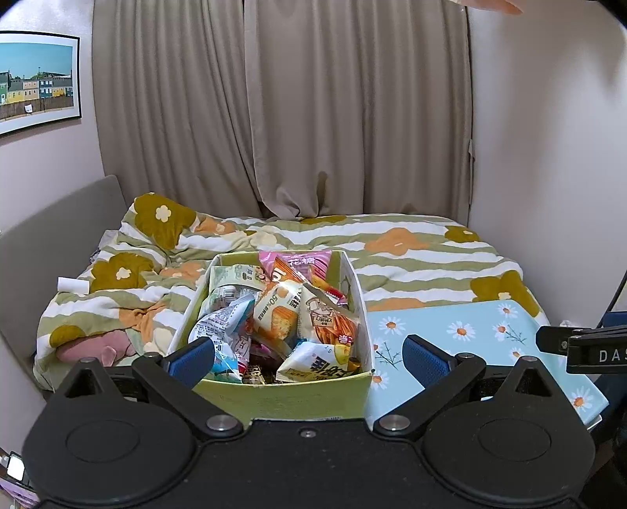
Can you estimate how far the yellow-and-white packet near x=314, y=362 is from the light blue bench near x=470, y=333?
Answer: About 14.5 inches.
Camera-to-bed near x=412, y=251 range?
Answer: About 45.3 inches from the camera.
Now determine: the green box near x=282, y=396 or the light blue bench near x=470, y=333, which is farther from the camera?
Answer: I'd go with the light blue bench.
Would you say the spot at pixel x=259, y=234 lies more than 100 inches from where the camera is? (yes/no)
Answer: No.
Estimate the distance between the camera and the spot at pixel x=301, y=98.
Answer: Roughly 49.7 inches.
